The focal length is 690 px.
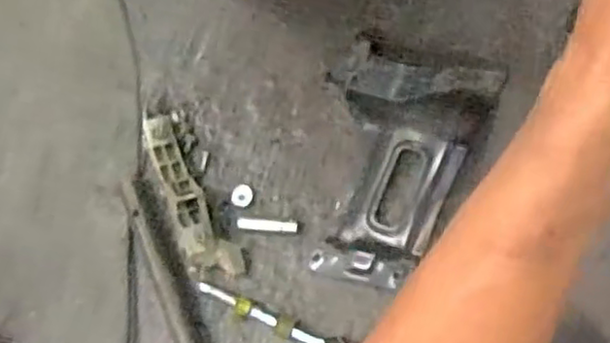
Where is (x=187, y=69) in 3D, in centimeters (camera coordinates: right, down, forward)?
(-13.7, -12.0, 83.1)

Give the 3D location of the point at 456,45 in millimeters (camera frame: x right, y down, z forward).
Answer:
(190, -159, 856)

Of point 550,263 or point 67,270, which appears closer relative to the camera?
point 550,263

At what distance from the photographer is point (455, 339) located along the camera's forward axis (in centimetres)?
26.7

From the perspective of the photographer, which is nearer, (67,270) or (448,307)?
(448,307)

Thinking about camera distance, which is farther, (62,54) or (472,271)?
(62,54)

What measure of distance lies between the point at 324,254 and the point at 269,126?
0.537 ft

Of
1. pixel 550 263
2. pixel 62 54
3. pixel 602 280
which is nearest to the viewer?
pixel 550 263

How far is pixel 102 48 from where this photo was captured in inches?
33.26

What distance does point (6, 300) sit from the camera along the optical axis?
2.528ft

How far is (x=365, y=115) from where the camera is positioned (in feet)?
2.512

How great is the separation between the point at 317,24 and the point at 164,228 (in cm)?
29.4

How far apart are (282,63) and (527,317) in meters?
0.597

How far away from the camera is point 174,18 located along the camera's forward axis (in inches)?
33.97

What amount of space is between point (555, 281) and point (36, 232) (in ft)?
2.124

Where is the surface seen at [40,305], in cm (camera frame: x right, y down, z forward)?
(-28.1, 14.3, 76.0)

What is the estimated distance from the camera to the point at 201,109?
31.86 inches

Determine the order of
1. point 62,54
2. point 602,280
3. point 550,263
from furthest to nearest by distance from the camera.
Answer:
1. point 62,54
2. point 602,280
3. point 550,263

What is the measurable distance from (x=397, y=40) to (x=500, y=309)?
0.605m

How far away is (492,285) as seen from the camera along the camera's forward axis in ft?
0.861

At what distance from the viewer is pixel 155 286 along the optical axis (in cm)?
72.3

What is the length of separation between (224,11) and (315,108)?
0.173 m

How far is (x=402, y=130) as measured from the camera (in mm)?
746
